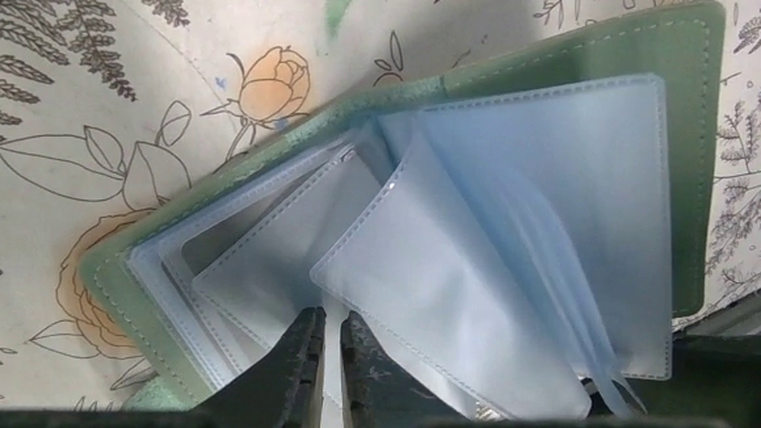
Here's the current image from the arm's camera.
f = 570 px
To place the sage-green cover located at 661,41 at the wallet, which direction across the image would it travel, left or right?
left
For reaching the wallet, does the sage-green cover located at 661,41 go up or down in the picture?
down
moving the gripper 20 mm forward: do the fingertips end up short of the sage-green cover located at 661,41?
yes
